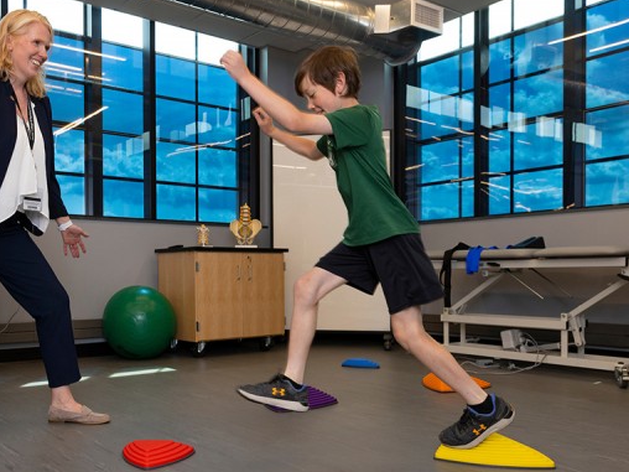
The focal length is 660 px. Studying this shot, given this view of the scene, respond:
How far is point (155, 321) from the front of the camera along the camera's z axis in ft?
14.9

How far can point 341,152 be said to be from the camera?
2189mm

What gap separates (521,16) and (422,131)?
1.22m

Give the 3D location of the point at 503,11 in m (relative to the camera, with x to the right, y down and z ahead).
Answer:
(1.52, -1.82, 5.52)

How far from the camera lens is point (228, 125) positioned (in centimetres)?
600

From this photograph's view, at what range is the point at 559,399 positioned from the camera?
3.29m

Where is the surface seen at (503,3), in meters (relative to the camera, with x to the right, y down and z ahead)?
(1.52, -1.89, 5.52)

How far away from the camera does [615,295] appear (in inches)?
185

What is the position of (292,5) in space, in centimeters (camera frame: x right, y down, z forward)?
(-16, -162, 467)

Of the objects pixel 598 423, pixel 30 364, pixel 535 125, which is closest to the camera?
pixel 598 423

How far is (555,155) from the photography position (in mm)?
5106

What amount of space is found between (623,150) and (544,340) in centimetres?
143

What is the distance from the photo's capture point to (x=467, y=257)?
4398 millimetres

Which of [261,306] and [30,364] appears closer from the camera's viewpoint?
[30,364]

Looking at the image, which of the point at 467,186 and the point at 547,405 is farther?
the point at 467,186

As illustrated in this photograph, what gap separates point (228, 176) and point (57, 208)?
343 centimetres

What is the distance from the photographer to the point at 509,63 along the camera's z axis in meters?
5.44

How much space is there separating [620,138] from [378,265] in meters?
3.35

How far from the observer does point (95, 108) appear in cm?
510

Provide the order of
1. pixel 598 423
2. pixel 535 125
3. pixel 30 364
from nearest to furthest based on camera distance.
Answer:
pixel 598 423, pixel 30 364, pixel 535 125

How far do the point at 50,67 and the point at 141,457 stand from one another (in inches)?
150

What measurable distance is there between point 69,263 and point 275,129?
3.07 m

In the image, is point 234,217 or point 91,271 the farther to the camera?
point 234,217
